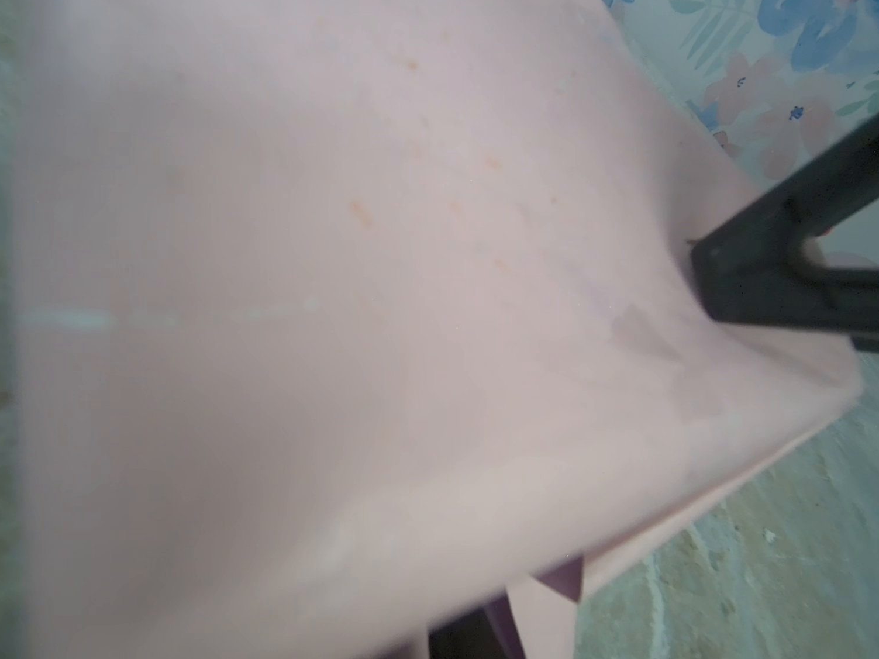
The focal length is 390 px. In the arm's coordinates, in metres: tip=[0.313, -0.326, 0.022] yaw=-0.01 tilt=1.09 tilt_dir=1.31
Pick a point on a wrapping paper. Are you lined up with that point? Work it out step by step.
Wrapping paper: at (430, 172)
Where the gripper would land if lowered vertically: (384, 542)
Gap right in the image ≈ -0.026 m (as if seen from straight overhead; perspective puts the point's pixel right of the landing spot)
Gap up in the image ≈ 0.036 m
Image right, in the arm's axes = (cos(yaw), sin(yaw)) = (cos(-0.01), sin(-0.01)) = (1.000, -0.010)
Image up, in the arm's axes = (-sin(yaw), cos(yaw)) = (0.010, 1.000)
Move = gap right · image right + gap up · image up = -0.026 · (1.000, -0.010) + 0.036 · (0.010, 1.000) = (-0.026, 0.036) m
New position = tip + move = (0.313, -0.326) + (-0.026, 0.036) = (0.287, -0.290) m
Distance to move = √((-0.026)² + 0.036²) = 0.044 m
Lined up (within 0.02 m)? 0.044 ≥ 0.02, so no
